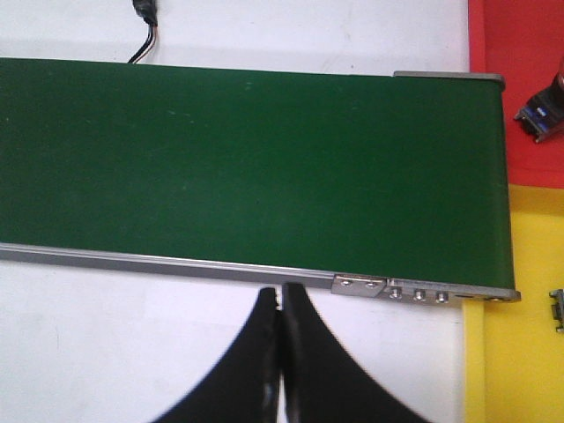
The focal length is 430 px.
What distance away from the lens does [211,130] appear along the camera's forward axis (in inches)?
12.58

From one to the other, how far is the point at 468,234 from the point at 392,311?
0.089 meters

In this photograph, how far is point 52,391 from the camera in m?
0.332

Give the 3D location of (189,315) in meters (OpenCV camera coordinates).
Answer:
(-0.070, 0.090, 0.342)

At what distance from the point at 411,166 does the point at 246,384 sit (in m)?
0.254

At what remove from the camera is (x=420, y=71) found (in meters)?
0.323

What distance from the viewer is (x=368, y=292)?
0.303 metres

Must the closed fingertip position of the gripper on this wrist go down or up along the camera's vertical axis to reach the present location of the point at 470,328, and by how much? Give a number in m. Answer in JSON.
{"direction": "down", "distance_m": 0.055}

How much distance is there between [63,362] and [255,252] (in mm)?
184

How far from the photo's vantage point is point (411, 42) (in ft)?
1.362

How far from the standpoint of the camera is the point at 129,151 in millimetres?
318

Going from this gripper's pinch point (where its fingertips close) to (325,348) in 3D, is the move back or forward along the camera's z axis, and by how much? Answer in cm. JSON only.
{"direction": "back", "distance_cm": 3.5}

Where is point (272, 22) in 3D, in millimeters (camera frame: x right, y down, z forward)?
(-6, -178, 433)

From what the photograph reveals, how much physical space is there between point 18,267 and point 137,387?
0.145 metres

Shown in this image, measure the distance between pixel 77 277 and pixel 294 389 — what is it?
32.9cm

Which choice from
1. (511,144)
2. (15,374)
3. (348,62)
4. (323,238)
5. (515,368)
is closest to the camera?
(323,238)

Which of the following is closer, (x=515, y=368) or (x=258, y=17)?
(x=515, y=368)

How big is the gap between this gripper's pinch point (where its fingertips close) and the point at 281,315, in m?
0.022

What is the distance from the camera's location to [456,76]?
319mm

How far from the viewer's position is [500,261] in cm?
27.3

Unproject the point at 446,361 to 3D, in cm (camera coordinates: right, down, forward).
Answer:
(12.2, 11.7, 31.8)

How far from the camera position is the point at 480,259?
27.4 centimetres

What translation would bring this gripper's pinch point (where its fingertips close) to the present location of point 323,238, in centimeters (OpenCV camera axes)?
(2.7, -0.8, 17.0)

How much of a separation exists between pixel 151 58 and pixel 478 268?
0.345m

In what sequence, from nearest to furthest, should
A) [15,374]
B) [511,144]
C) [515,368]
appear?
[515,368]
[15,374]
[511,144]

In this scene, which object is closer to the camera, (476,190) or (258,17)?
(476,190)

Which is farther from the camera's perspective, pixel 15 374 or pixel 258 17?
pixel 258 17
